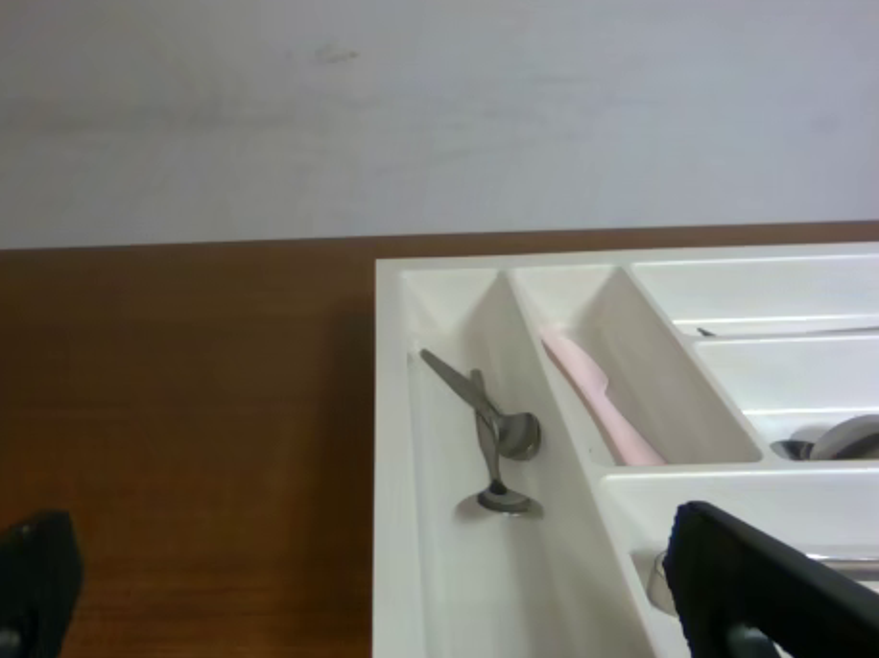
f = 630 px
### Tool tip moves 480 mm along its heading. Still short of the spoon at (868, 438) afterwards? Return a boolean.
False

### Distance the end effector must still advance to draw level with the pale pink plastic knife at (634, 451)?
That'd be 200 mm.

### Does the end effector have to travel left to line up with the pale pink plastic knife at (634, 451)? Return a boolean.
False

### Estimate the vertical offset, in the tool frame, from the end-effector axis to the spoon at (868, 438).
The gripper's vertical error to the spoon at (868, 438), expressed in its own frame, is 128 mm down.

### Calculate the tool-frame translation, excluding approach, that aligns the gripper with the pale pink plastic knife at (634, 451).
Move the gripper 139 mm right and 141 mm down.

